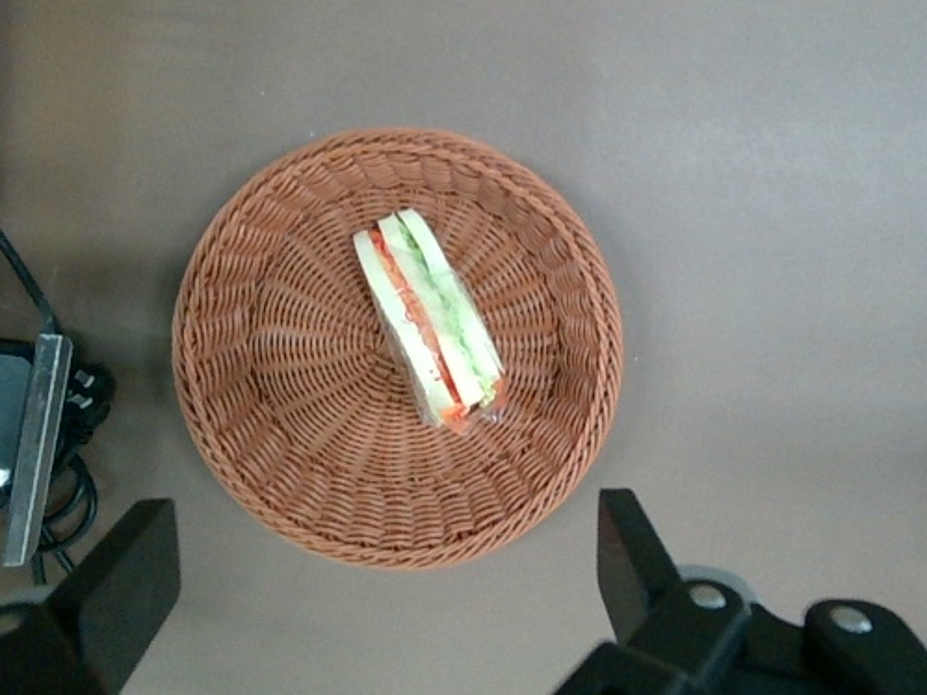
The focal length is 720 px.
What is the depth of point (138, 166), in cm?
50.9
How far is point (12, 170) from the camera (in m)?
0.508
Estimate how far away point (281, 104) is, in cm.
50.6
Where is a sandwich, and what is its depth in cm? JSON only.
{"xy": [431, 318], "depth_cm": 43.3}
